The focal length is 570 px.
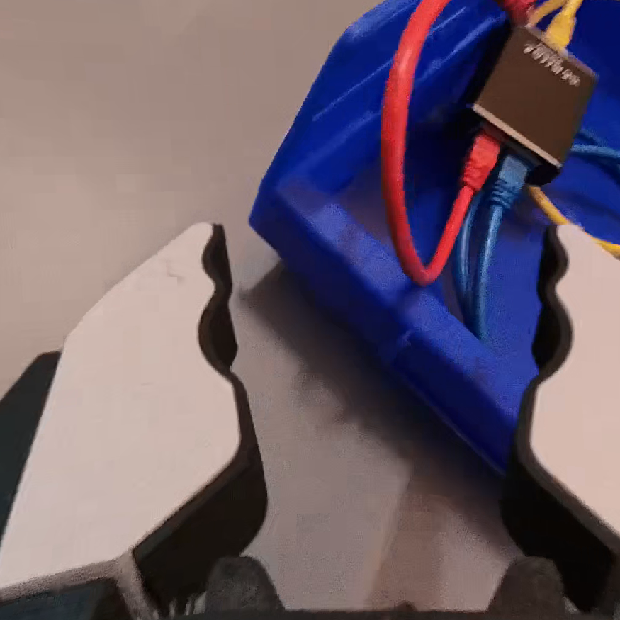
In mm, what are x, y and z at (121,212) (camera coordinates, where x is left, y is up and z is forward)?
(64, 36, 210)

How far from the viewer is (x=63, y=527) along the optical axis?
0.233 ft

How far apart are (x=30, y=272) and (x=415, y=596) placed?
16.5 centimetres

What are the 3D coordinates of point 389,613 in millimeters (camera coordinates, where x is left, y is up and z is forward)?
(-8, -28, 55)

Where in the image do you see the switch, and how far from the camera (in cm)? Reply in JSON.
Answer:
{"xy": [533, 100], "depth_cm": 22.9}

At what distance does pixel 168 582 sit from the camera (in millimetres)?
71

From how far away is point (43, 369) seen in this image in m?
0.092

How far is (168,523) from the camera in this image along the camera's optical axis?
7.0 centimetres

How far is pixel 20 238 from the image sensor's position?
0.197 m

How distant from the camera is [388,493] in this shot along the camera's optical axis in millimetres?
207

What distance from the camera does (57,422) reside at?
0.084 metres

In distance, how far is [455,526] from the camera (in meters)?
0.210
